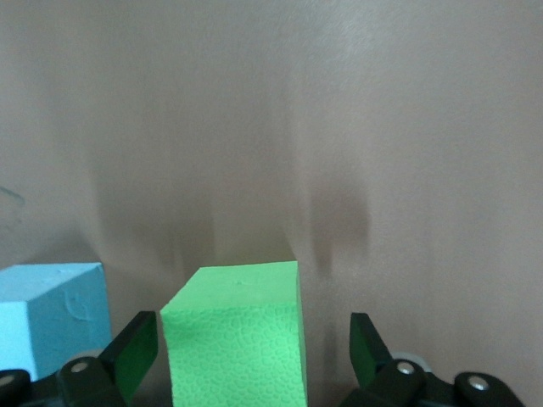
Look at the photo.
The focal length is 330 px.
<question>Is the gripper's left side, from the camera's view, the side facing the light blue block near (53, 304)?</question>
<answer>yes</answer>
<question>Numbering the items starting from the image's right edge, which gets number 1, the light blue block near (53, 304) or the green block near (232, 322)?</question>
<answer>the green block</answer>
